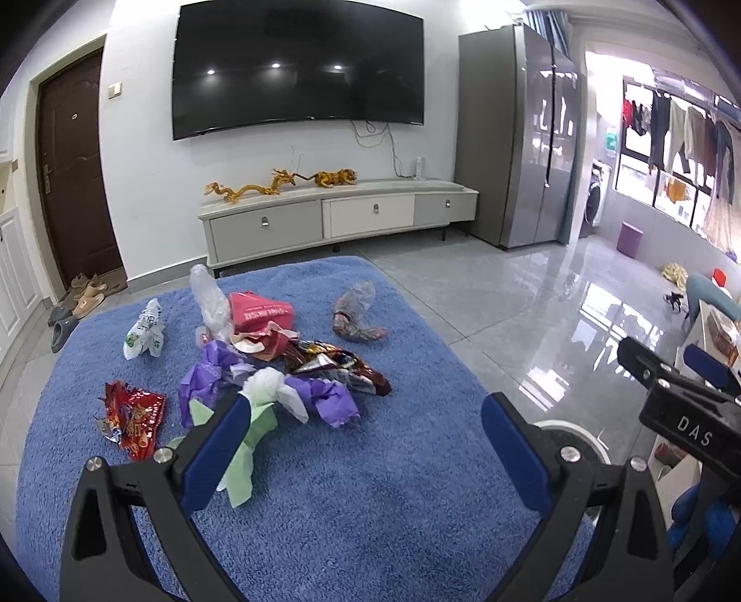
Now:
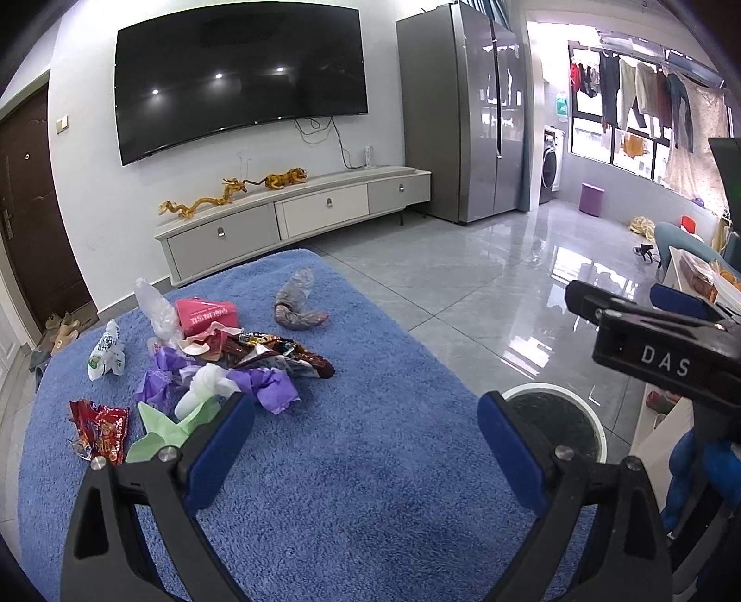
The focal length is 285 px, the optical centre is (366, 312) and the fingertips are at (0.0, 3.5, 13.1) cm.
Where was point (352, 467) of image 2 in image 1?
[402, 486]
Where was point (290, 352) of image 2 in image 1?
[349, 365]
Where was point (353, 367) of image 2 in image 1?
[409, 389]
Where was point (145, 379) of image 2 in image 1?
[192, 371]
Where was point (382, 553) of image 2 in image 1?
[421, 568]
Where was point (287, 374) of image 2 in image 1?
[348, 389]
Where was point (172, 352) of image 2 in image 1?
[224, 346]
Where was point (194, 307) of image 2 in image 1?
[250, 303]
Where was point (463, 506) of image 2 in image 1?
[497, 532]
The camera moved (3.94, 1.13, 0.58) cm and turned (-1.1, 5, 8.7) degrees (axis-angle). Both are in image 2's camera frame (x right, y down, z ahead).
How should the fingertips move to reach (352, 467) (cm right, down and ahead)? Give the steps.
Same point in image 1: (402, 486)
Lens distortion: too large to triangulate
Depth by eye ≈ 18.0 cm
Right of the camera ≈ -1.0 cm
Down from the camera ≈ 11.0 cm
Offset = (right, down, depth) - fingertips = (-1.0, 11.0, 18.0) - (0.0, 3.5, 13.1) = (-1.0, 7.5, 4.9) cm
If I closed now, would that point be between the fingertips? no
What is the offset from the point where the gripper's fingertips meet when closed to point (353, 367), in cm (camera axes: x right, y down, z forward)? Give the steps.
Same point in image 1: (409, 389)
Lens distortion: small
Corrected for the turn = (409, 389) rotated by (1.1, -5, -8.7) degrees = (394, 377)
Parallax in x = 394 - 353 = 41 px
Pixels from centre = 394 - 366 = 28 px
Depth = (focal length × move right - pixels from centre × move ahead) / parallax = (285 × 3.94 - 28 × 0.58) / 41 = (1122.9 - 16.24) / 41 = 1106.66 / 41 = 27.0 cm
Right of the camera ≈ -1.3 cm
Down from the camera ≈ 5.3 cm
Offset = (right, down, depth) - fingertips = (-1.3, 5.3, 27.0) - (0.0, 3.5, 13.1) = (-1.3, 1.8, 13.9) cm
If I closed now, would that point be between the fingertips? no
